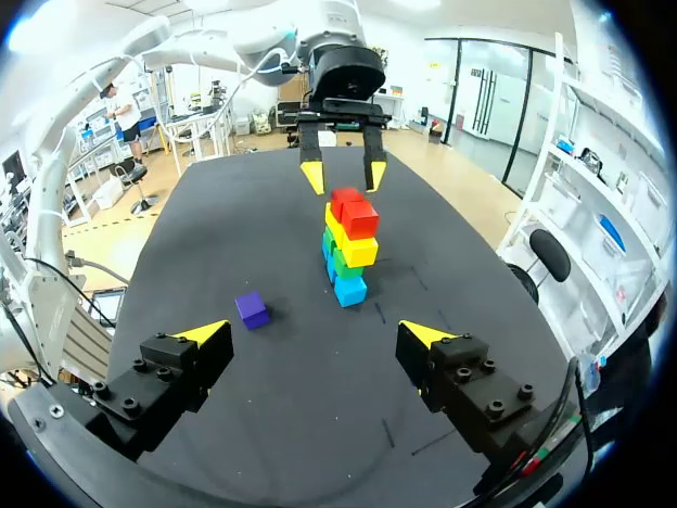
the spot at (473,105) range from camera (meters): 2.910
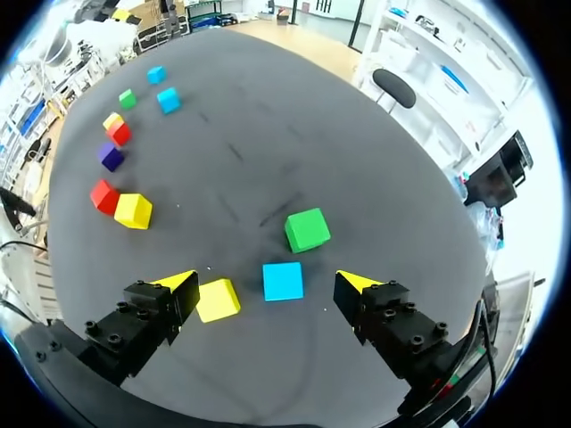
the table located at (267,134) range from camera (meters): 0.233
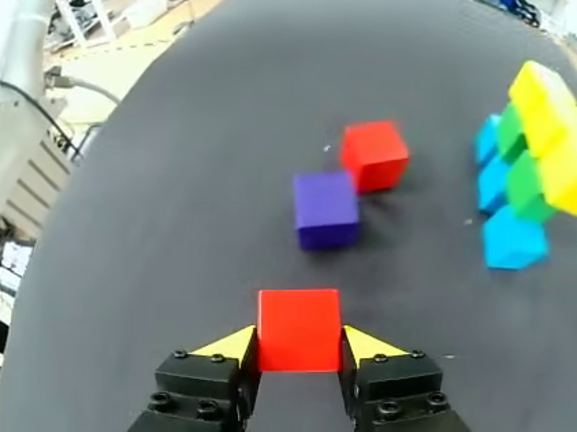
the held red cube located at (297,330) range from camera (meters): 0.096
